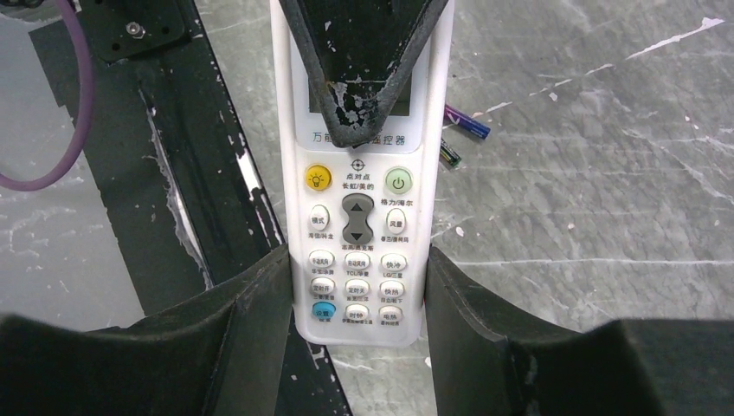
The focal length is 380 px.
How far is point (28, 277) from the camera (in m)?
0.282
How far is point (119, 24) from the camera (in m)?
0.295
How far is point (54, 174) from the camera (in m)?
0.249
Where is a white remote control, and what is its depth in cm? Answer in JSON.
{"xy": [357, 217], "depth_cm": 12.0}
